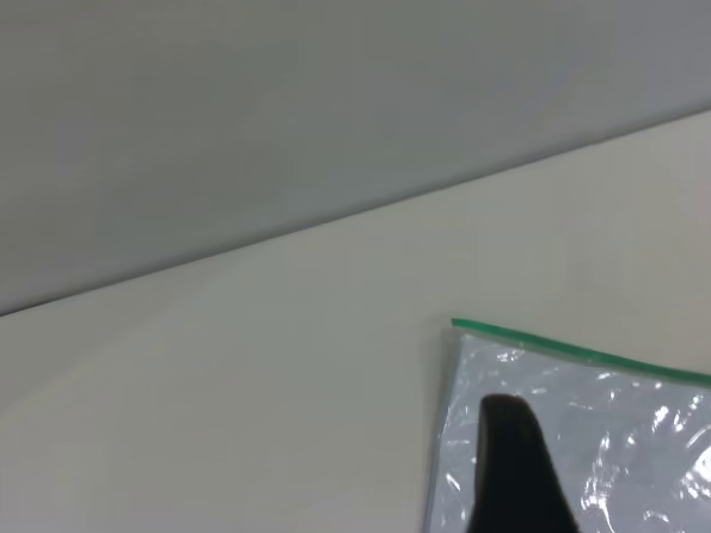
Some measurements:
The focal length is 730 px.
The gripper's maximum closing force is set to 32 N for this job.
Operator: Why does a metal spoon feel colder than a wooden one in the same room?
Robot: Metal conducts heat away from your hand faster than wood does.
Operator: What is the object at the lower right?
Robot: A clear plastic bag
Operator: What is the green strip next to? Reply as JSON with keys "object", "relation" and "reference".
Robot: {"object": "green strip", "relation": "next to", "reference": "grey wall"}
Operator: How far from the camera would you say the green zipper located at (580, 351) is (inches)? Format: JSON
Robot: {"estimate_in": 26.2}
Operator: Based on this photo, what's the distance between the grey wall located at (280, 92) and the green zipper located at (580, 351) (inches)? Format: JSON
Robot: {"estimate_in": 14.2}
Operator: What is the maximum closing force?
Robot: The maximum closing force is 32 N.
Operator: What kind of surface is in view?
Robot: A plain, pale flat surface
